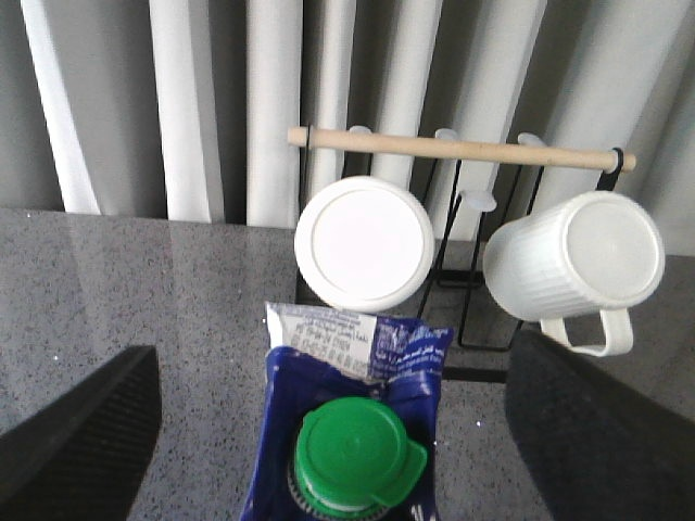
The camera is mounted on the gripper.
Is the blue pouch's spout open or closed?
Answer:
closed
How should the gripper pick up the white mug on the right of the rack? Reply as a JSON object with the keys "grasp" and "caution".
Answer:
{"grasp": "Close on the handle or around the body, then lift it clear of the rack before moving it away", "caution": "Grip gently and avoid knocking it against the rack or the other white item beside it, as it may chip"}
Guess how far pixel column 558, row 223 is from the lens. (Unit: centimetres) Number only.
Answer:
32.8
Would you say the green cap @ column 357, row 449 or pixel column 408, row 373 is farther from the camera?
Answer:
pixel column 408, row 373
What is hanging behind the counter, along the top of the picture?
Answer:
a pale pleated curtain
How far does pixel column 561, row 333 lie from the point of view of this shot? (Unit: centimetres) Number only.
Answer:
38.9
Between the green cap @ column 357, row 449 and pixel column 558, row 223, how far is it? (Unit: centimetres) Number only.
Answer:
23.3
